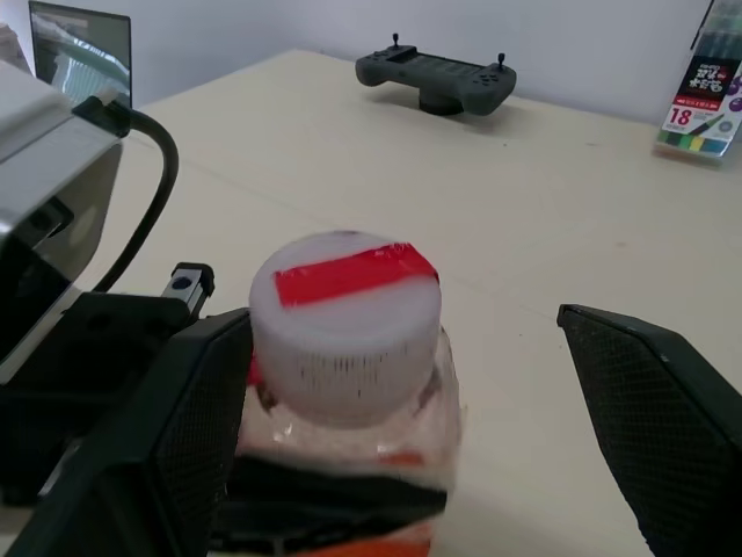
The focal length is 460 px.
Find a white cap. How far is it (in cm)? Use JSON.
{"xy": [343, 359], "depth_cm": 8.3}
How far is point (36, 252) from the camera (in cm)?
9.4
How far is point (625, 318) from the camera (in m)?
0.09
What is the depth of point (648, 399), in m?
0.07
